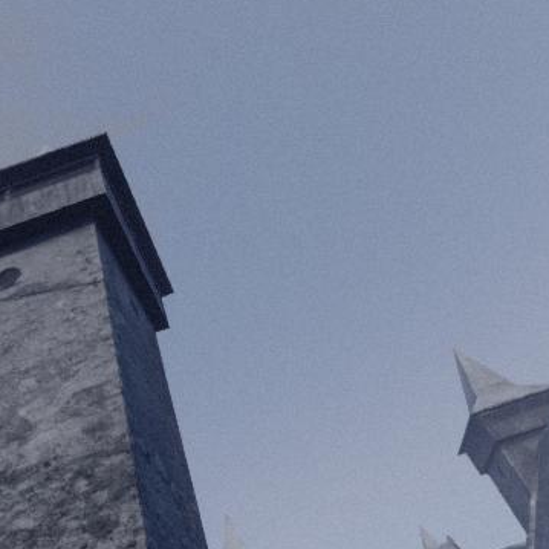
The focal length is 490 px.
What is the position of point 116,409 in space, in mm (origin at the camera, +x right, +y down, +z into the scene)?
(-2049, 1735, 5928)

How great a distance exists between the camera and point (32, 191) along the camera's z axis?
366 inches

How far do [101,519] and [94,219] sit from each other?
5.75m

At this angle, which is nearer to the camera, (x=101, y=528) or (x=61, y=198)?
(x=101, y=528)

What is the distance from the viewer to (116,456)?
214 inches

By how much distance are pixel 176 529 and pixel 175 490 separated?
2.84 ft

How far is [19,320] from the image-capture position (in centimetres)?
741

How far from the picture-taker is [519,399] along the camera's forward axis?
24.3m

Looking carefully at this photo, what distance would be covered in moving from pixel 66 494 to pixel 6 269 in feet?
15.7

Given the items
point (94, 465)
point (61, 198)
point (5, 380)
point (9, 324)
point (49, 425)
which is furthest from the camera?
point (61, 198)

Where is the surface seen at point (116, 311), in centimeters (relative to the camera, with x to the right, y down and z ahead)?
(-264, 62, 786)

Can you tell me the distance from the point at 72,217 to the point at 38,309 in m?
2.15

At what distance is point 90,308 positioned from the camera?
7.34 meters

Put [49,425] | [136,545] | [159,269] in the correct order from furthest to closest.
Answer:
[159,269] → [49,425] → [136,545]

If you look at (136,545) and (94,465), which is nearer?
(136,545)

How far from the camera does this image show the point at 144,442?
6.25 metres

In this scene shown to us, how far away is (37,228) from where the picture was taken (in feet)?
29.0

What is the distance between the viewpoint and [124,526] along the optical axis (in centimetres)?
481

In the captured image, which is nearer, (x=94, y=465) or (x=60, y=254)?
(x=94, y=465)

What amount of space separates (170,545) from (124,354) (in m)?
2.89

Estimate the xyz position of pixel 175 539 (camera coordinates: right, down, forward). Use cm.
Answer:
(-131, 346, 582)

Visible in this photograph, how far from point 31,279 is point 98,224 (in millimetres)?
1742

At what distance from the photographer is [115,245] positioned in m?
9.65
